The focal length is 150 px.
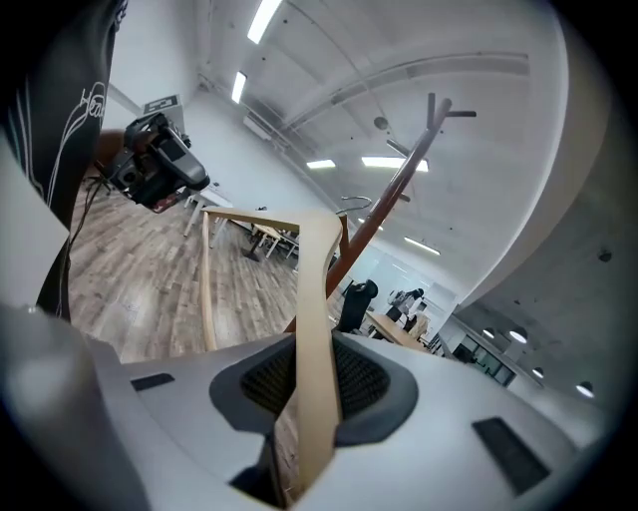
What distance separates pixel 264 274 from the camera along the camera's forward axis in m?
2.823

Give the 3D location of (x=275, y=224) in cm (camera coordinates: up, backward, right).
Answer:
(3.8, -15.9, -4.7)

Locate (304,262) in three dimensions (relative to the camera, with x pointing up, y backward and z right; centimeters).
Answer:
(-0.4, -12.3, -1.2)

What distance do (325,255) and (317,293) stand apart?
0.107ft

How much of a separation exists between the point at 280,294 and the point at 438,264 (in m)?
5.165

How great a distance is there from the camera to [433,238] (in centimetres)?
422.8

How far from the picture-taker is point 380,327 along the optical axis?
1.665 metres

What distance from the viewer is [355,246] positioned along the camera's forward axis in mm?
280

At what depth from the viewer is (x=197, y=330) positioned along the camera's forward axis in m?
0.958

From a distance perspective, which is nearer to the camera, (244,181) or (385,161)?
(385,161)

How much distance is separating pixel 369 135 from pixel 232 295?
3643 mm

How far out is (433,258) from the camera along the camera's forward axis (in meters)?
4.662

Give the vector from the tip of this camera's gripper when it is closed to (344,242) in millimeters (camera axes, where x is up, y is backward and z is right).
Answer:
(82, -153, 51)

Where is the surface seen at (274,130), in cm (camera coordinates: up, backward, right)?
(339.4, -320.0, -116.8)

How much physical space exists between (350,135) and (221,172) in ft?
11.549

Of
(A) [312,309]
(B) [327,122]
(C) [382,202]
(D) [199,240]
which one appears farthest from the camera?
(B) [327,122]

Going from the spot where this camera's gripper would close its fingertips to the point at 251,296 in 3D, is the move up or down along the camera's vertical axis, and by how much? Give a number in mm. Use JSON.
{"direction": "down", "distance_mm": 467}

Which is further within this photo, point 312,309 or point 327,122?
point 327,122

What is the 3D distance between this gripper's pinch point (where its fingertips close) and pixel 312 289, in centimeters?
3.0

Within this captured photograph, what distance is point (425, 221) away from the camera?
3.903 meters

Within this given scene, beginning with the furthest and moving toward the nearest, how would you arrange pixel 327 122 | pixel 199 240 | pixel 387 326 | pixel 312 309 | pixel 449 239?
pixel 449 239
pixel 327 122
pixel 199 240
pixel 387 326
pixel 312 309

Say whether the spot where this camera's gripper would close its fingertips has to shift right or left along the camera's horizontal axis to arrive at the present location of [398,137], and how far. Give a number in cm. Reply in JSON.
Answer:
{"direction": "right", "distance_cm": 140.3}

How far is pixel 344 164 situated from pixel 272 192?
238.1cm

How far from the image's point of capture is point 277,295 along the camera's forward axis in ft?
7.925

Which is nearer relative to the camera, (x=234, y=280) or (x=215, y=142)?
(x=234, y=280)

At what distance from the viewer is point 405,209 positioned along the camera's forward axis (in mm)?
4079

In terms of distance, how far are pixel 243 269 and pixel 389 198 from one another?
2628 millimetres
